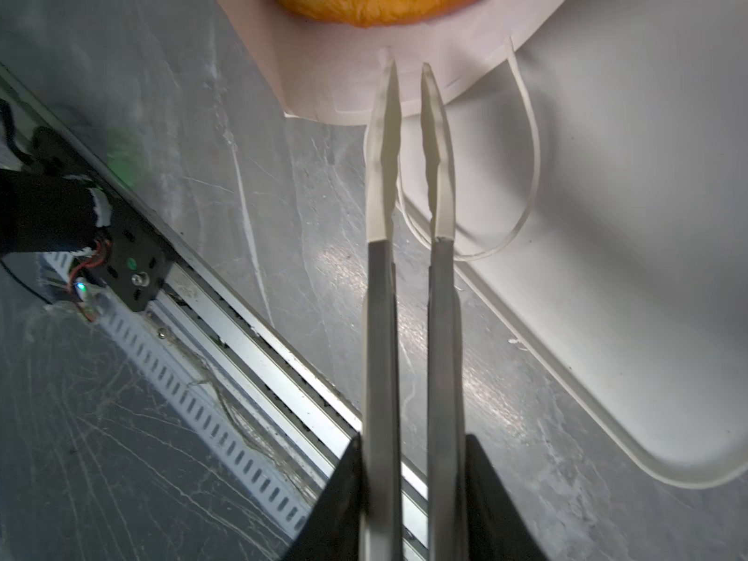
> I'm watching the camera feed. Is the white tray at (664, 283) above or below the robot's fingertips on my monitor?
above
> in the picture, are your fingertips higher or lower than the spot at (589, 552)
higher
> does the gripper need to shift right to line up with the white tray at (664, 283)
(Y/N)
Y
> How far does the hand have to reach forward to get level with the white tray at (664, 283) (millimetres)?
106 millimetres
